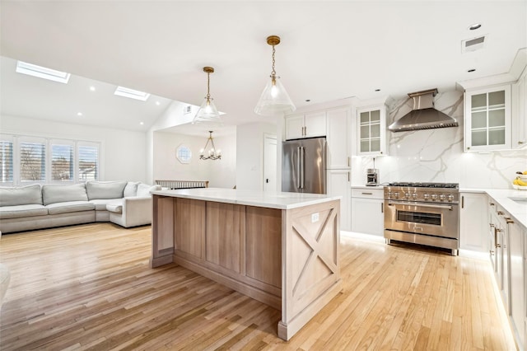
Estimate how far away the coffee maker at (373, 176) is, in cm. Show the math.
Edges: (372, 168), (372, 186)
Real size ≈ 31.4 cm
Size in pixels = 186 − 168 = 18 px
Focal length ≈ 250 px
Depth = focal length × real size ÷ size in pixels = 250 × 31.4 ÷ 18 = 436.1 cm
